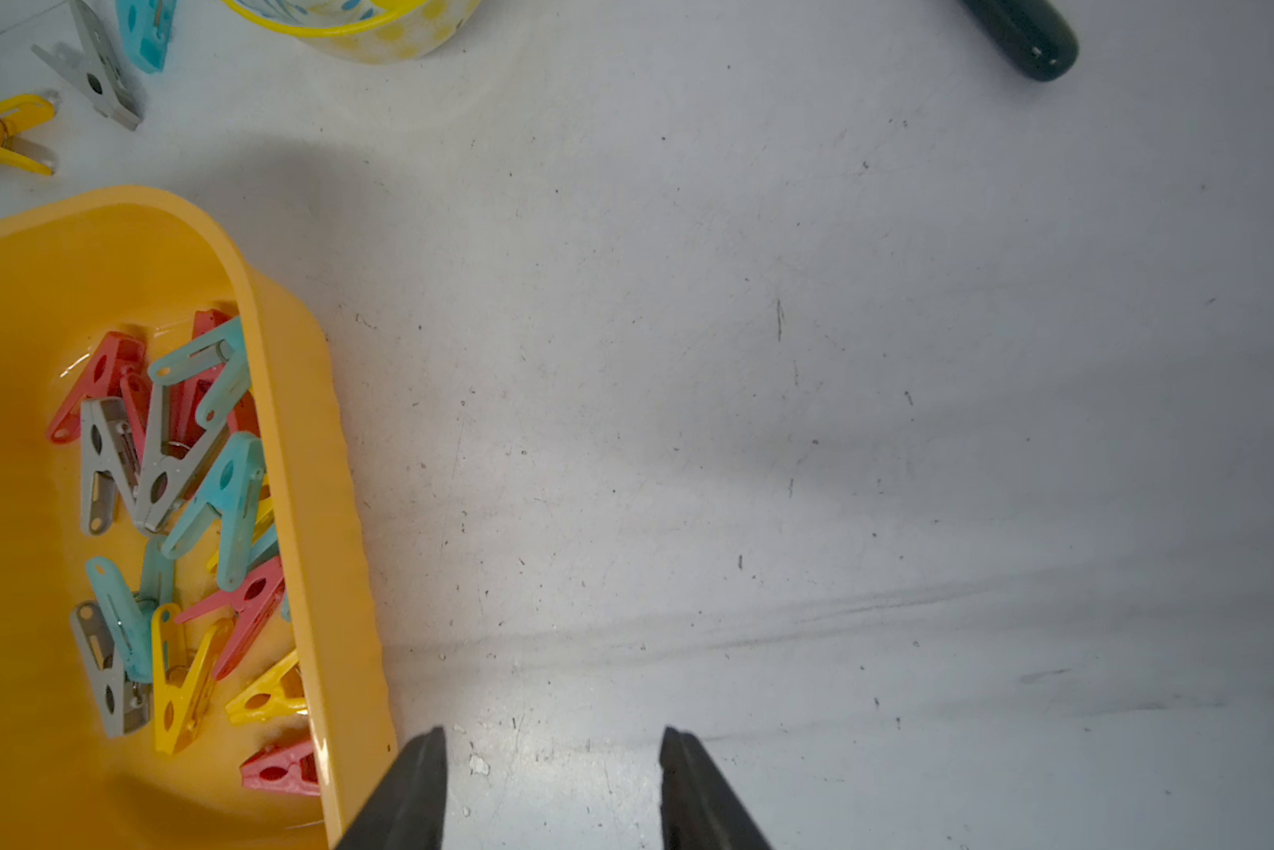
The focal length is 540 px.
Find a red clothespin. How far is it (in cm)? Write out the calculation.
Position in the image: (118, 356)
Opposite edges: (60, 443), (133, 337)
Span in pixels = sqrt((133 - 60)^2 + (443 - 337)^2) = 129 px
True span ≈ 6.0 cm
Depth = focal length * true span / span in pixels = 540 * 6.0 / 129 = 25.1 cm
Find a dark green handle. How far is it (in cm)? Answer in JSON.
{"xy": [1027, 27], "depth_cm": 18.1}
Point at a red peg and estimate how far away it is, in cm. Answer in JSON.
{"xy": [282, 768], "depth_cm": 21.5}
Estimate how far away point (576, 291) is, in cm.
21.4
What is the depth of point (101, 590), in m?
0.214
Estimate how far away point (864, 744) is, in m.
0.195
